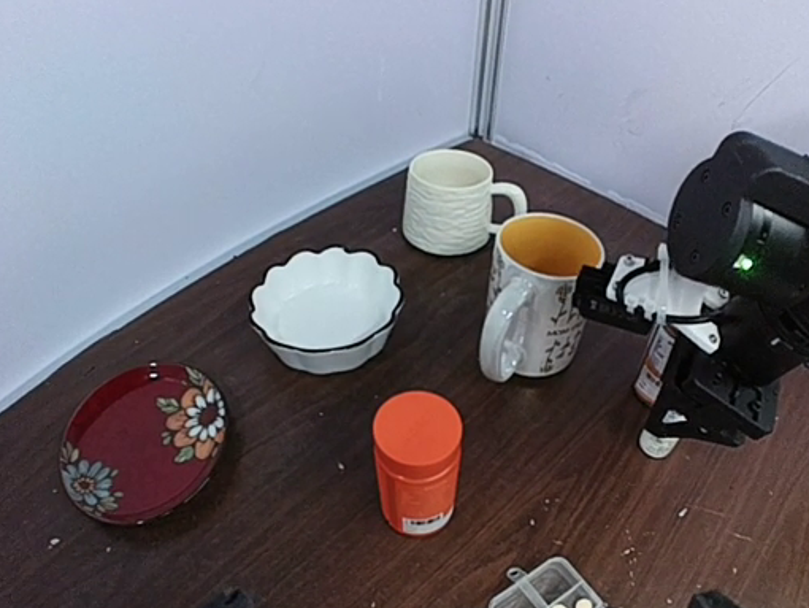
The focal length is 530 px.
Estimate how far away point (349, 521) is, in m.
0.370
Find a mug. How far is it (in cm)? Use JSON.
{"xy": [437, 229], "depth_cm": 55.4}
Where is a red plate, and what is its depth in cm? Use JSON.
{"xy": [143, 440], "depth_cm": 38.5}
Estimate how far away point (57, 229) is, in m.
0.393
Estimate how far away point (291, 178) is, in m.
0.602
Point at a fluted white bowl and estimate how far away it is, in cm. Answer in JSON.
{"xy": [327, 308], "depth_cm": 49.7}
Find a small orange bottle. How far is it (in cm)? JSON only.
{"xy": [417, 427], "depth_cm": 30.3}
